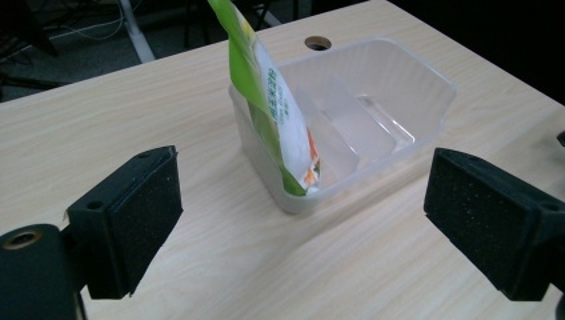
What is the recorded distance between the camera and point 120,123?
0.38 metres

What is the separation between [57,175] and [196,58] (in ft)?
0.87

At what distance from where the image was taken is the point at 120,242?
2.58 inches

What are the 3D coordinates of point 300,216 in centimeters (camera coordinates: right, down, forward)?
(2.0, 6.2, 31.9)

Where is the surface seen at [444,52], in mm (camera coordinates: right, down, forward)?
(297, -197, 527)

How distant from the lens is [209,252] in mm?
290

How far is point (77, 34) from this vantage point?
1580mm

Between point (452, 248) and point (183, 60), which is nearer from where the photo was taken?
point (452, 248)

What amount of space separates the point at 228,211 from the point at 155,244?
240 millimetres

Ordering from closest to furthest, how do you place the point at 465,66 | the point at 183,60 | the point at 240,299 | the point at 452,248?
the point at 240,299, the point at 452,248, the point at 183,60, the point at 465,66

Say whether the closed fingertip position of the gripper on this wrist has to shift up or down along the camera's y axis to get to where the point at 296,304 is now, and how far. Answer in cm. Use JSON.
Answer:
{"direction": "down", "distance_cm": 13.1}

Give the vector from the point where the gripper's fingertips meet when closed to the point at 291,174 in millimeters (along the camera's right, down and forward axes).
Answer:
(-2, 10, 138)

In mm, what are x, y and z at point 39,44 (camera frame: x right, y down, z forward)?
(-1054, -501, 1244)

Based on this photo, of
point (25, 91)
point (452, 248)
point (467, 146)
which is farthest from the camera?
point (25, 91)

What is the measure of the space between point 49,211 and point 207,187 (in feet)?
0.54

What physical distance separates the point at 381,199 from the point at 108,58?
1.62 meters

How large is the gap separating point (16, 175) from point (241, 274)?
285 mm

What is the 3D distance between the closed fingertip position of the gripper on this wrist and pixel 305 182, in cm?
16.7

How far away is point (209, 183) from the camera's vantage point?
33.7 cm

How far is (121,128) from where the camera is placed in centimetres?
37.8

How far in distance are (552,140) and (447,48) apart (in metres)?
0.23

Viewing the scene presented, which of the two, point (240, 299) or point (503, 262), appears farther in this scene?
point (240, 299)

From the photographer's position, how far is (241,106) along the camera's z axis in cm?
29.5

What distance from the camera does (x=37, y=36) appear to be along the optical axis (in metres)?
1.20

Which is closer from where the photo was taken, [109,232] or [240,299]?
[109,232]

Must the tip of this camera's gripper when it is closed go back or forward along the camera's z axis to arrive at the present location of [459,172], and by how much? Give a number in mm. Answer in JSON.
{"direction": "back", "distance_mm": 29}

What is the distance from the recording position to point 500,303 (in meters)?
0.28
